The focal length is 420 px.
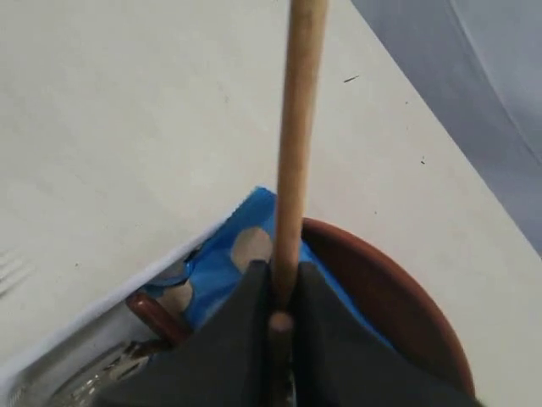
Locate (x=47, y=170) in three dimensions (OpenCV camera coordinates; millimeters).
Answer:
(-130, -10, 247)

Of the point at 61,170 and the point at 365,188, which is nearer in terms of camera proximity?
the point at 61,170

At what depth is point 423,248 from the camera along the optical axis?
0.380 m

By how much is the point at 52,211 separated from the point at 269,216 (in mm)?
149

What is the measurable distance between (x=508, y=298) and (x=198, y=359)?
43.4cm

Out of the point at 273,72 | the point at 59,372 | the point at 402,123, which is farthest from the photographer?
the point at 402,123

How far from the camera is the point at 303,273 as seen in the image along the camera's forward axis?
107 millimetres

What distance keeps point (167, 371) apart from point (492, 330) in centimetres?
41.1

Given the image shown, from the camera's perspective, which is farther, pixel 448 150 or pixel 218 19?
pixel 448 150

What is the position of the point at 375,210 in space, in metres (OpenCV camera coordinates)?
(0.092, 0.021, 0.364)

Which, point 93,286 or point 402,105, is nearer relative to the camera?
point 93,286

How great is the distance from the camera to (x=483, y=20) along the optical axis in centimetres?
66.0

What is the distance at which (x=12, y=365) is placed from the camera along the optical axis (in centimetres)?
21.3

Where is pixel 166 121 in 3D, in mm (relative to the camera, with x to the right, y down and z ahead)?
(-73, -46, 293)

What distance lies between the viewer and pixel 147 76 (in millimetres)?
296

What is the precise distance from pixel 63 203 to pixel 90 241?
0.089ft

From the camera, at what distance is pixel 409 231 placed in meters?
0.377

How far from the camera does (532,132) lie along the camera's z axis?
2.326ft

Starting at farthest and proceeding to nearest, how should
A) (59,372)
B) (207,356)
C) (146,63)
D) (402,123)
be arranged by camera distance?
(402,123) > (146,63) > (59,372) > (207,356)

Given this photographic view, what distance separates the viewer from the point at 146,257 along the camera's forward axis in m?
0.261

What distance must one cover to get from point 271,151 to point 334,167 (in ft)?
0.199

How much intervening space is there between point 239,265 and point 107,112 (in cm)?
15.7

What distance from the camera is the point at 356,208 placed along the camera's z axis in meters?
0.355
